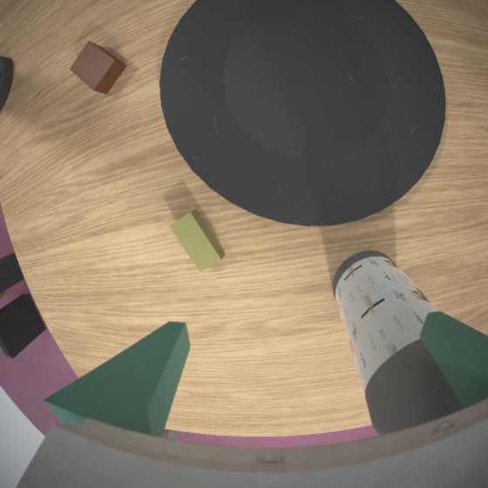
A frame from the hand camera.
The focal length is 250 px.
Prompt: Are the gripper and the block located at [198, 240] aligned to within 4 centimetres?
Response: no

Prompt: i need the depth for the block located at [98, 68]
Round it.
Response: roughly 16 centimetres

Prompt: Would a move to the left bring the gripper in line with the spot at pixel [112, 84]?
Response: yes

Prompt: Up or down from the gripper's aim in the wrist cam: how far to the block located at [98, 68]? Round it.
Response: 15 centimetres up

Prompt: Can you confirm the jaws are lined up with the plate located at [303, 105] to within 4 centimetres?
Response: no

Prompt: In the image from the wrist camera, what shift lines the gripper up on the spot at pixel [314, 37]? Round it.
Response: 2 centimetres to the right, then 16 centimetres up

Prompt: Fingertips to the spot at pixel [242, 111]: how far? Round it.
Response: roughly 17 centimetres

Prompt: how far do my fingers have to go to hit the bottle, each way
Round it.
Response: 5 centimetres to the right, then 2 centimetres down, then 2 centimetres forward

